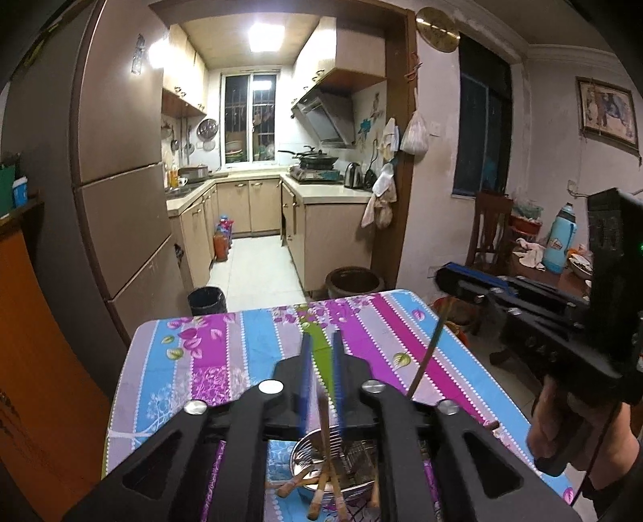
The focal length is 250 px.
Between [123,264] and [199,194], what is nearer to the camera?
[123,264]

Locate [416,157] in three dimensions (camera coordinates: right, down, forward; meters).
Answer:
(0.553, -0.668, 1.236)

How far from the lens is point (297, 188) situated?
5.938ft

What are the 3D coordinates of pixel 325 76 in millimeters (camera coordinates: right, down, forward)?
(34, -1362, 1308)

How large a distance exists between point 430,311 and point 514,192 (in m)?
1.868

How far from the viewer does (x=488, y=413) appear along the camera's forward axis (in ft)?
1.086

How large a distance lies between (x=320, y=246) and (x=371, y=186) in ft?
1.923

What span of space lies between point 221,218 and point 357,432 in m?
2.968

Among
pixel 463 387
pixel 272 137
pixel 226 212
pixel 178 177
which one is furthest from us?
pixel 272 137

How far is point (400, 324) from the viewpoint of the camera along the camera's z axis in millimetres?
572

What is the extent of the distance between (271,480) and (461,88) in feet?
6.759

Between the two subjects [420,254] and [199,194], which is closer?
[420,254]

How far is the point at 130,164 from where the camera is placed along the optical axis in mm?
594

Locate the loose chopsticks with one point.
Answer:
(318,494)

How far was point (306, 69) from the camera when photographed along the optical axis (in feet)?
5.571

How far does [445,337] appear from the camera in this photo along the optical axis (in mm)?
526

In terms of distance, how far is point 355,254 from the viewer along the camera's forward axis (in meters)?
1.801

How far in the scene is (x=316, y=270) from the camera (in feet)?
5.890
